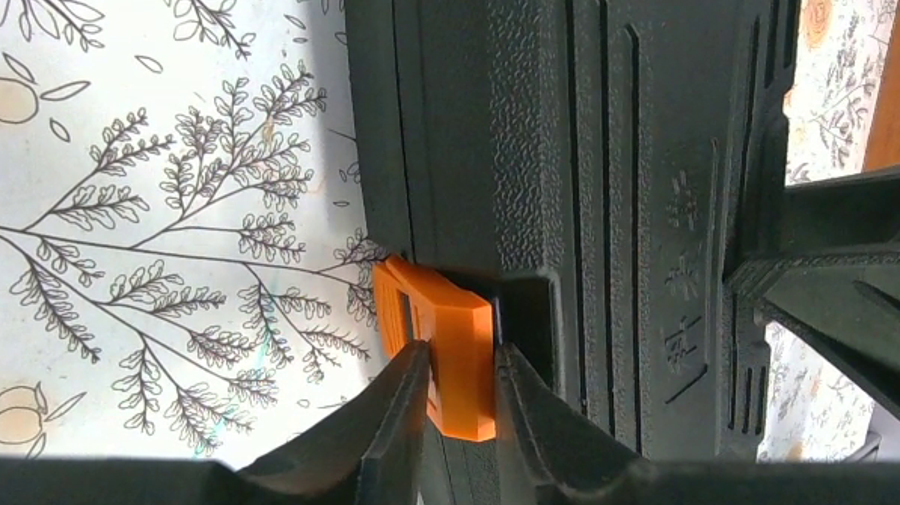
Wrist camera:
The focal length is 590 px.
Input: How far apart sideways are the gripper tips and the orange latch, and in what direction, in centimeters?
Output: left by 0.9
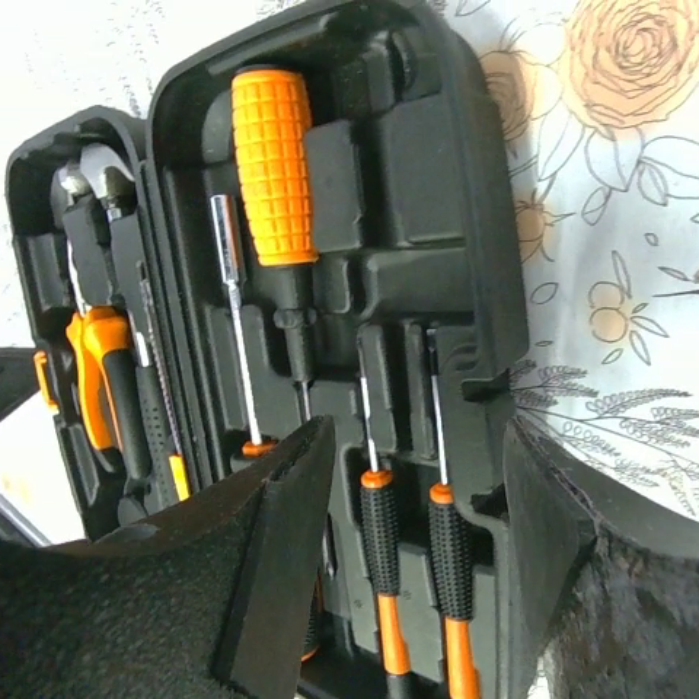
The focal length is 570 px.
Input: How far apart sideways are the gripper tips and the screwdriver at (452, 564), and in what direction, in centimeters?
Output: right by 1.1
